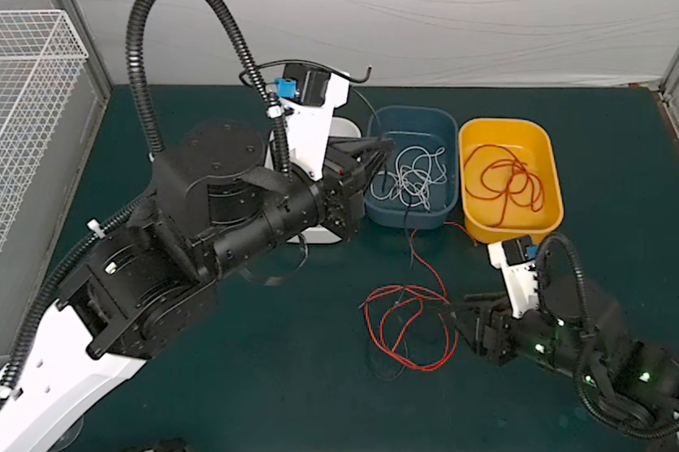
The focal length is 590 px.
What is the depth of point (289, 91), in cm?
46.3
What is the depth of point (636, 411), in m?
0.58
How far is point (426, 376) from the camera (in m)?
0.86
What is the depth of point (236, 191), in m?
0.40
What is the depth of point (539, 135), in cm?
108.3
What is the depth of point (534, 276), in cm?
70.5
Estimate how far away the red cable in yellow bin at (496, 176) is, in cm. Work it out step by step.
Real size ≈ 13.8 cm
Endpoints: (475, 147), (517, 205)
Size in the image = √((517 - 475)² + (205 - 147)²) = 72 px
Distance from the camera = focal length × real size / size in the image = 590 × 13.8 / 72 = 113.1 cm
